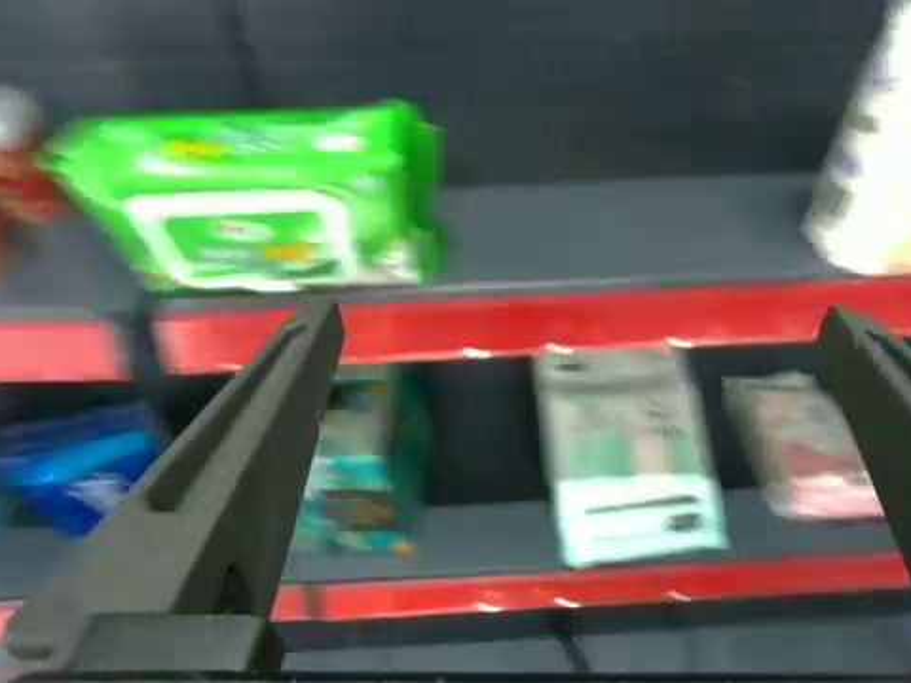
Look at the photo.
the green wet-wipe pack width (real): 10.6 cm
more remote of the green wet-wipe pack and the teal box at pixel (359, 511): the teal box
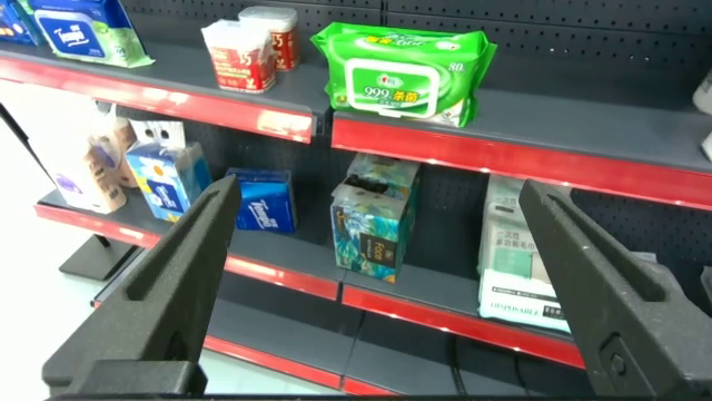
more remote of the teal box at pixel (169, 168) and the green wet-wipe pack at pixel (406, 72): the teal box
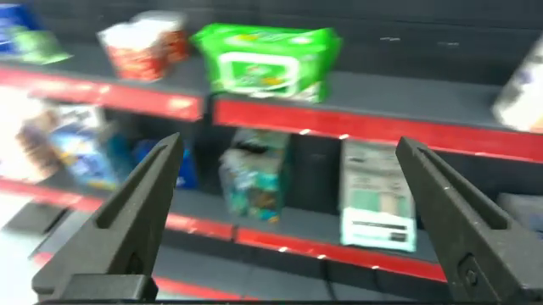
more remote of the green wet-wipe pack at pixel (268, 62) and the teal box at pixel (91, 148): the teal box
